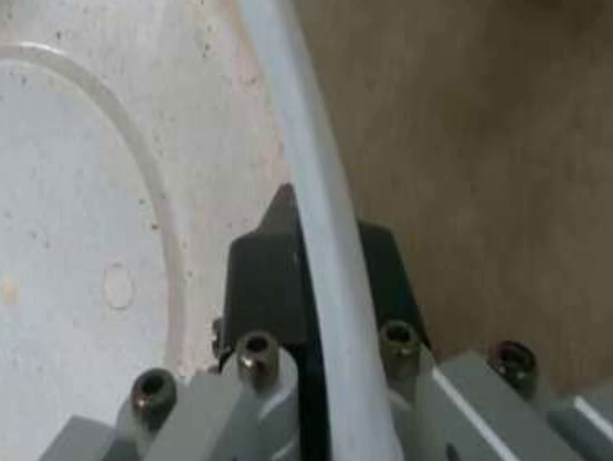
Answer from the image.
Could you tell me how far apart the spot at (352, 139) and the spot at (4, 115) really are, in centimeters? 83.9 centimeters
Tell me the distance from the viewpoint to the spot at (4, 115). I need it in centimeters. 17.3 centimeters
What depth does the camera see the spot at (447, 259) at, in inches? 37.0 inches
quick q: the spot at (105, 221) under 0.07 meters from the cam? no
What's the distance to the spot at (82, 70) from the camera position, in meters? 0.170 meters
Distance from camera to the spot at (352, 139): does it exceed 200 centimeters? no
